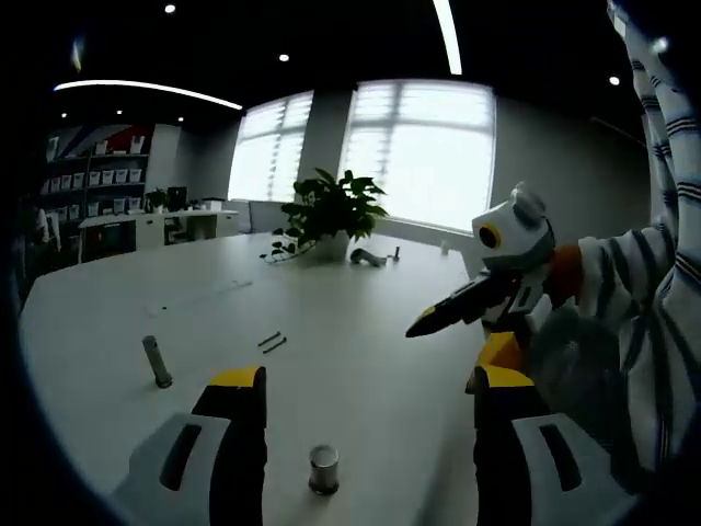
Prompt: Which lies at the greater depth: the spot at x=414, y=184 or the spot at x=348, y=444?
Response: the spot at x=414, y=184

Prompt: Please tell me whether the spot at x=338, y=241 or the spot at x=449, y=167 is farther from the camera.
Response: the spot at x=449, y=167

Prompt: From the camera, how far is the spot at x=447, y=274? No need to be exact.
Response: 97 cm

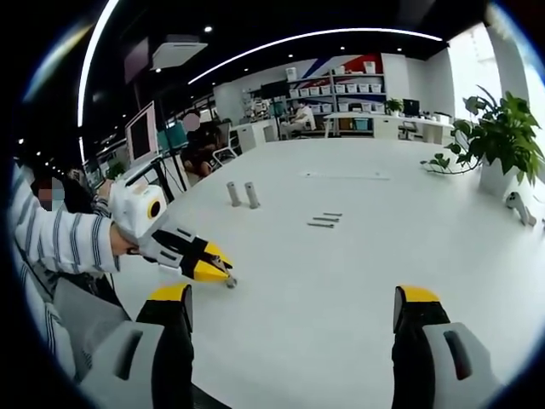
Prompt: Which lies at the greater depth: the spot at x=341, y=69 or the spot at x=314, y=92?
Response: the spot at x=314, y=92

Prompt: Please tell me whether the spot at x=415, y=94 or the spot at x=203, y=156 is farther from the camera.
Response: the spot at x=415, y=94

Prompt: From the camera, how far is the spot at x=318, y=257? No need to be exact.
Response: 28 cm

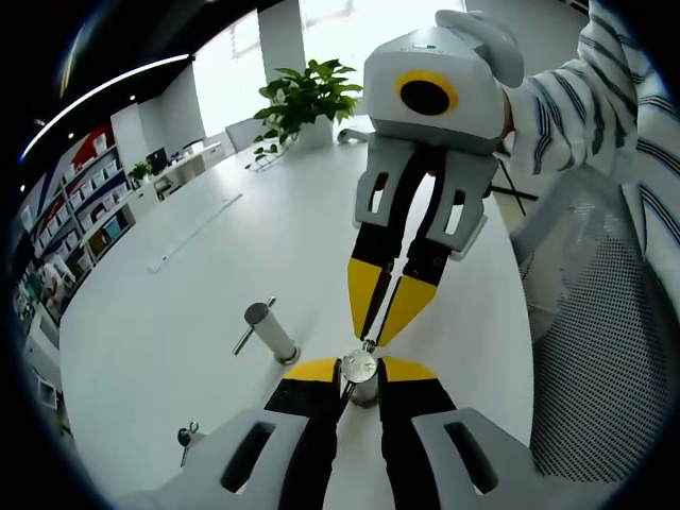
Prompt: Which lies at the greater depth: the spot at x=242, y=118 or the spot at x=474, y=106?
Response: the spot at x=242, y=118

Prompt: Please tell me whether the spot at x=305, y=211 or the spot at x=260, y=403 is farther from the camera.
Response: the spot at x=305, y=211

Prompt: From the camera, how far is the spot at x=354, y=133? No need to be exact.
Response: 75 cm

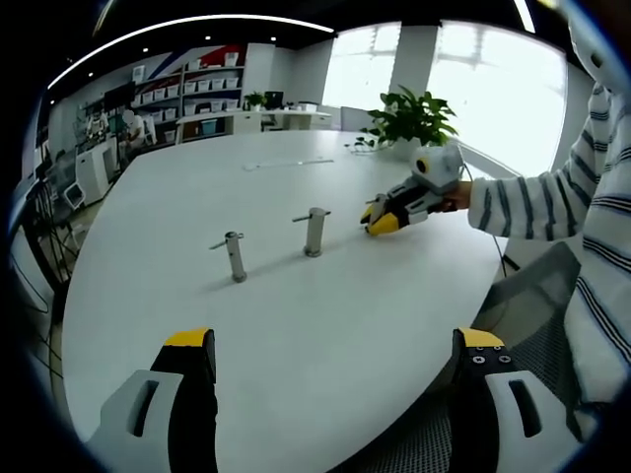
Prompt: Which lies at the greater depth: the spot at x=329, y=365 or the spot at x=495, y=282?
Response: the spot at x=495, y=282

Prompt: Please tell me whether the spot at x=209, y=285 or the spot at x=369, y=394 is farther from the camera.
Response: the spot at x=209, y=285

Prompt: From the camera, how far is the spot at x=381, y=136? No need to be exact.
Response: 79 cm

